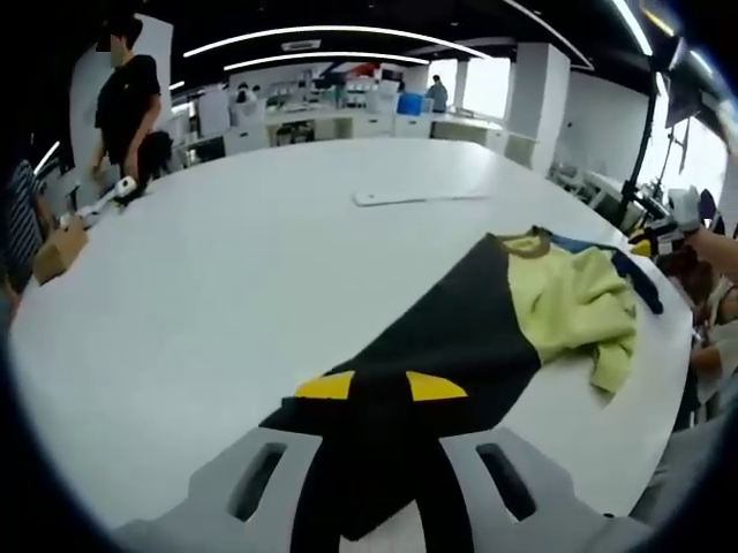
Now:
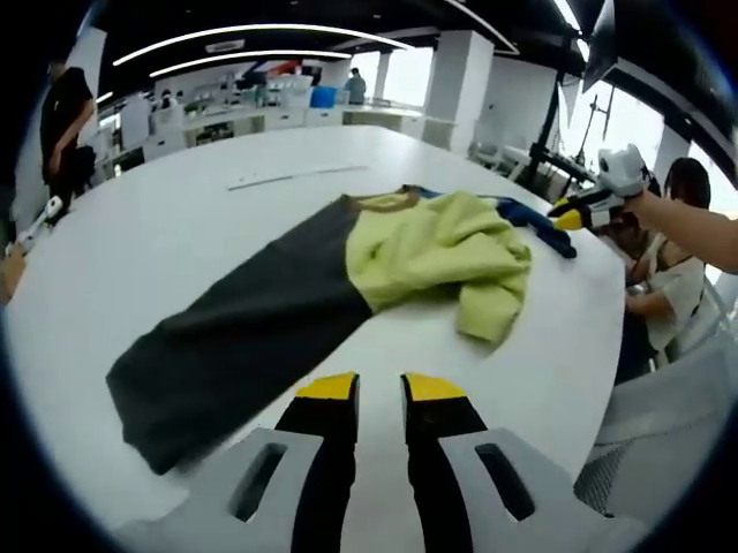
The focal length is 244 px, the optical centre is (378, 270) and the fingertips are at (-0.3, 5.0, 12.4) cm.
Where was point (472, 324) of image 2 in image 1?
[603, 379]
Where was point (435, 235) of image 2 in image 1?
[576, 292]
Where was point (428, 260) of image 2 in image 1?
[583, 322]
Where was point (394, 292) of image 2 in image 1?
[556, 349]
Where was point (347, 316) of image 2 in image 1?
[526, 372]
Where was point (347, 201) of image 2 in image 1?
[494, 241]
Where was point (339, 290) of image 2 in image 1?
[521, 347]
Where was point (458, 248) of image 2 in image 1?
[593, 307]
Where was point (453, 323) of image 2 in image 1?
[588, 376]
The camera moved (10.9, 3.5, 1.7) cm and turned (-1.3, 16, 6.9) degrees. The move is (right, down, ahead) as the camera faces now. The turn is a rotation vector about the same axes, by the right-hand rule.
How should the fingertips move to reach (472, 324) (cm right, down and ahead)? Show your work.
Match in image 1: (603, 379)
Lens distortion: too large to triangulate
Depth by eye ≈ 18.2 cm
Right of the camera ≈ 7.5 cm
Down from the camera ≈ 4.3 cm
Offset = (right, down, depth) - fingertips = (7.5, 4.3, 18.2) - (-0.3, 5.0, 12.4) = (7.8, -0.7, 5.8) cm
Would closing now pinch that exact spot? no
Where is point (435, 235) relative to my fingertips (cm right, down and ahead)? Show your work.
Match in image 1: (576, 292)
Lens distortion: too large to triangulate
Depth by eye ≈ 25.8 cm
Right of the camera ≈ 6.2 cm
Down from the camera ≈ -3.8 cm
Offset = (right, down, depth) - fingertips = (6.2, -3.8, 25.8) - (-0.3, 5.0, 12.4) = (6.5, -8.8, 13.4) cm
Would closing now pinch that exact spot? no
